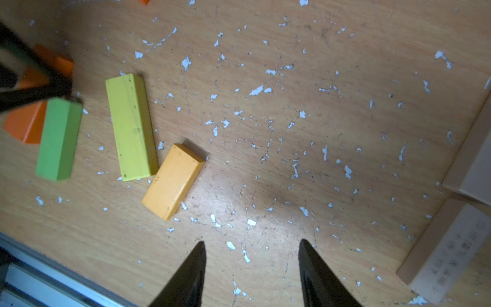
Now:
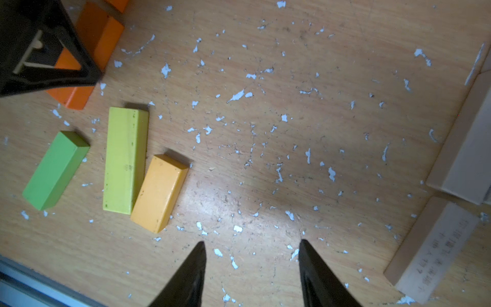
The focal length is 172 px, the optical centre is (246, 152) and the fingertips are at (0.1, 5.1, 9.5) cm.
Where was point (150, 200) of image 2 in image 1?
[164, 187]
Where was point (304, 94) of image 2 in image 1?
[323, 92]
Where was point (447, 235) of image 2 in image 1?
[463, 237]
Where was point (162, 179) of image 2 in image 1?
[178, 168]
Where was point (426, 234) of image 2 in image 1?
[441, 236]
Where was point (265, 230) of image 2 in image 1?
[278, 225]
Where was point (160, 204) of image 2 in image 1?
[173, 193]
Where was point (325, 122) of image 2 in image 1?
[343, 120]
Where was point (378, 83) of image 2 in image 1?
[398, 83]
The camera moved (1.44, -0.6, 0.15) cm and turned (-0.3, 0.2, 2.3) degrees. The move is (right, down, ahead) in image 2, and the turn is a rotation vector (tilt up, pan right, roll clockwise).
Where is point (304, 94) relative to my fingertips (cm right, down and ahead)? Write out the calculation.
In image 1: (323, 92)
Lens distortion: small
With the camera's turn undone = (323, 92) rotated by (0.3, -0.2, -2.3) degrees = (320, 88)
Shift in x = 320 − 304 = 16 px
Pixels from centre = 320 − 246 = 74 px
Depth = (focal length × move right − pixels from centre × move ahead) ÷ shift = (172 × 1.44 − 74 × 0.15) ÷ 16 = (247.68 − 11.1) ÷ 16 = 236.58 ÷ 16 = 14.8 cm
Right of the camera ≈ 4.9 cm
Down from the camera ≈ -4.6 cm
From the fingertips = (right, down, depth) − fingertips = (4.9, -4.6, 14.8) − (0.1, 5.1, 9.5) = (4.8, -9.7, 5.3) cm
Would closing now pinch that exact spot? no
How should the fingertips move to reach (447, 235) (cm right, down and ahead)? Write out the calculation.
In image 1: (463, 237)
Lens distortion: small
With the camera's turn undone = (463, 237) rotated by (0.3, -0.2, -2.3) degrees = (464, 227)
Shift in x = 464 − 447 = 17 px
Pixels from centre = 464 − 246 = 218 px
Depth = (focal length × move right − pixels from centre × move ahead) ÷ shift = (172 × 1.44 − 218 × 0.15) ÷ 17 = (247.68 − 32.7) ÷ 17 = 214.98 ÷ 17 = 12.6 cm
Right of the camera ≈ 14.8 cm
Down from the camera ≈ 5.7 cm
From the fingertips = (right, down, depth) − fingertips = (14.8, 5.7, 12.6) − (0.1, 5.1, 9.5) = (14.7, 0.6, 3.1) cm
Would closing now pinch that exact spot? no
